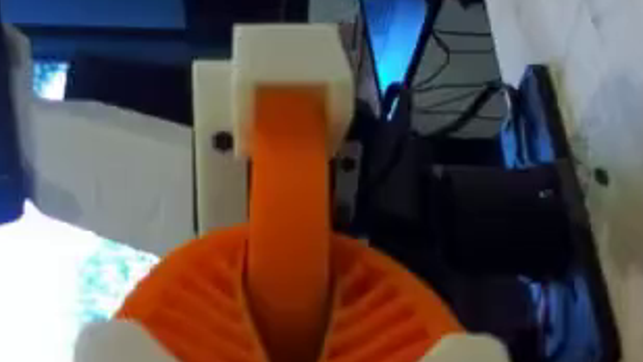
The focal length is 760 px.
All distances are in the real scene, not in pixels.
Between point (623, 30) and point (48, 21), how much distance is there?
335.2 centimetres

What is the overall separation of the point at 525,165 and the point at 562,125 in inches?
1.51

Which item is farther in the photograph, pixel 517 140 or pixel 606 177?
pixel 517 140

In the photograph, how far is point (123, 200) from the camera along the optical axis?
313 millimetres

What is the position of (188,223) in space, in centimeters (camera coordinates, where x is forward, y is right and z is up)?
(30.1, -5.3, -1.7)

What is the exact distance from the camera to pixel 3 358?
252.5 centimetres

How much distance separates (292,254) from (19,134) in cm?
22.0

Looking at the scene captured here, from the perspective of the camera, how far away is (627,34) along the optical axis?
1.233 ft

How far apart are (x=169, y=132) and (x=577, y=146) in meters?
0.24

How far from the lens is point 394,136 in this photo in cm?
33.5

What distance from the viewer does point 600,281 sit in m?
0.39

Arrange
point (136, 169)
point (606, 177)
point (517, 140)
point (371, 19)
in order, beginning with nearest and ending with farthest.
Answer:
point (136, 169) → point (606, 177) → point (517, 140) → point (371, 19)

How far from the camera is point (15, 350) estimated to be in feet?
8.36

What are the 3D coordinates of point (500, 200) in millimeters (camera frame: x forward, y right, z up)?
(421, 97, -11)

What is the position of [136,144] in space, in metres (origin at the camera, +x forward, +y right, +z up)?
(0.304, -0.075, 0.015)

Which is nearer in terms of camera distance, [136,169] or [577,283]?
[136,169]

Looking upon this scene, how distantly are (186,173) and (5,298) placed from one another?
8.584 ft

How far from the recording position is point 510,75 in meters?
0.55

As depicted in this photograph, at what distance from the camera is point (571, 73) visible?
0.44 m

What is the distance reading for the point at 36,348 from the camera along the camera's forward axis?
2.57 meters

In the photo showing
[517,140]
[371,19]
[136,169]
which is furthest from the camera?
[371,19]

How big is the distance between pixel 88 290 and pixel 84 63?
8.258 ft
